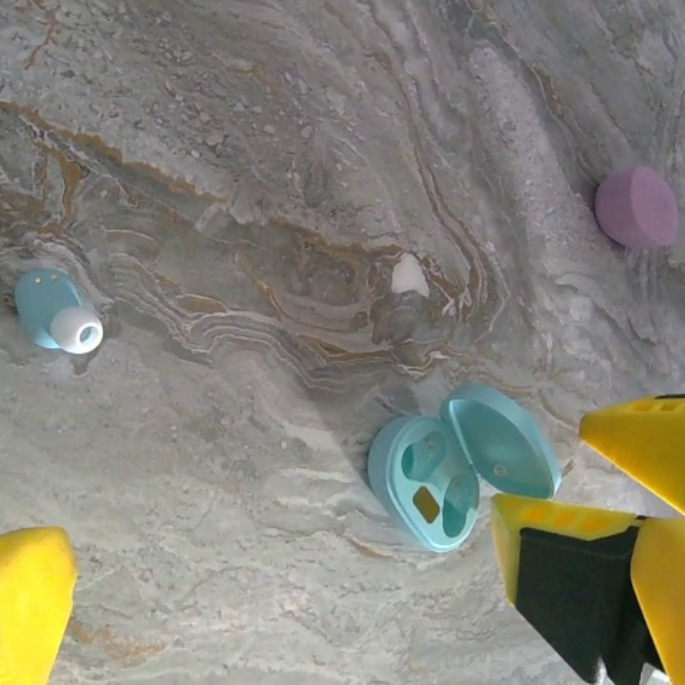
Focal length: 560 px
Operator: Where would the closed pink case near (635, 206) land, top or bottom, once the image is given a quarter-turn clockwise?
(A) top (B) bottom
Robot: B
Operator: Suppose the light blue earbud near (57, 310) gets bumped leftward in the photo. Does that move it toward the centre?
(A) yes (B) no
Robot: B
